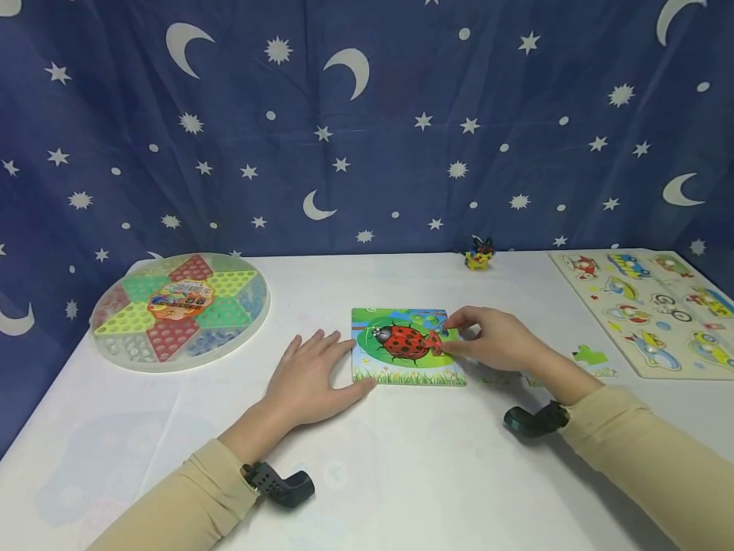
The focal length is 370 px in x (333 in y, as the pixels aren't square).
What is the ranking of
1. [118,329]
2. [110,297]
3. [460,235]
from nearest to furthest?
1. [118,329]
2. [110,297]
3. [460,235]

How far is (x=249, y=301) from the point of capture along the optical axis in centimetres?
59.0

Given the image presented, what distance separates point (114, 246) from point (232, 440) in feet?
1.604

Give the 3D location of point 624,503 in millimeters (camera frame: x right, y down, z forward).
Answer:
(254, 253, 410)

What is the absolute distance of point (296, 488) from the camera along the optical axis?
0.357m

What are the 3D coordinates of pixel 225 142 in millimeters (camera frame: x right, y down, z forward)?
(-216, -226, 550)

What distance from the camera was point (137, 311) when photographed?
1.799 ft

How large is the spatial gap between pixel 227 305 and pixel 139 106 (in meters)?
0.343

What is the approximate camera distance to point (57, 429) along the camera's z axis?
1.342 ft

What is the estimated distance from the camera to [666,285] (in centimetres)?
70.0

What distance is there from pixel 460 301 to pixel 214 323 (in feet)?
1.298

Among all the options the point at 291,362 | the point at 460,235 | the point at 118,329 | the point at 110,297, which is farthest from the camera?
the point at 460,235

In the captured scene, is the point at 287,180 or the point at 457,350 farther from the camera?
the point at 287,180

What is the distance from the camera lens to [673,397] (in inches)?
20.25

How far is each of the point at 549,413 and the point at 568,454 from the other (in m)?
0.064

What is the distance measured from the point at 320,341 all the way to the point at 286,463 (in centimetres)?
17.2

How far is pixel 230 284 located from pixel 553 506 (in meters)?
0.527

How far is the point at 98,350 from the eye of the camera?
492 millimetres

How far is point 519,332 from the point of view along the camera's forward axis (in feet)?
1.547

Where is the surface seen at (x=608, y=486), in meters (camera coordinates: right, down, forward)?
(0.246, 0.241, 0.421)

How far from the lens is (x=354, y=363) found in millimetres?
519

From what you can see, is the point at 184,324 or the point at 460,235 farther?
the point at 460,235

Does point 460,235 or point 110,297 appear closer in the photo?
point 110,297
